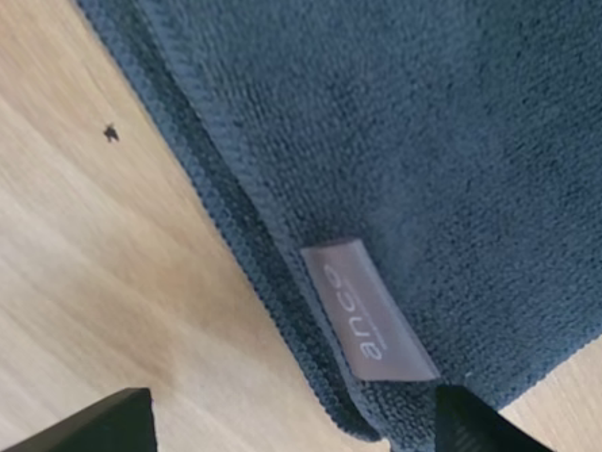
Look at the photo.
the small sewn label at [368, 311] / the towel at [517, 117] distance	0.06 m
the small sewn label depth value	0.13 m
